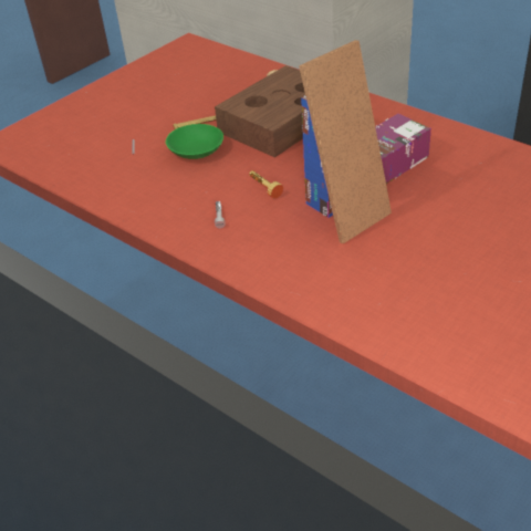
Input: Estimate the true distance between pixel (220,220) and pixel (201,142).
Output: 22.9 cm
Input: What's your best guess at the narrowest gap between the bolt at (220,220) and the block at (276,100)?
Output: 14.8 cm
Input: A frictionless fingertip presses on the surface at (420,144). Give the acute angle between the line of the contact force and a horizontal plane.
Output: 0 deg
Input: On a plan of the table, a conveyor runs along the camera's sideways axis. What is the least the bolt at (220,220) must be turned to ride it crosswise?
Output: 2 deg
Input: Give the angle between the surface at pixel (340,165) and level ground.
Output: 74 deg
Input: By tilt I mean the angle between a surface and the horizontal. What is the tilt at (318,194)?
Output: 90 deg
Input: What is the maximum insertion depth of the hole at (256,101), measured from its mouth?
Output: 1.4 cm
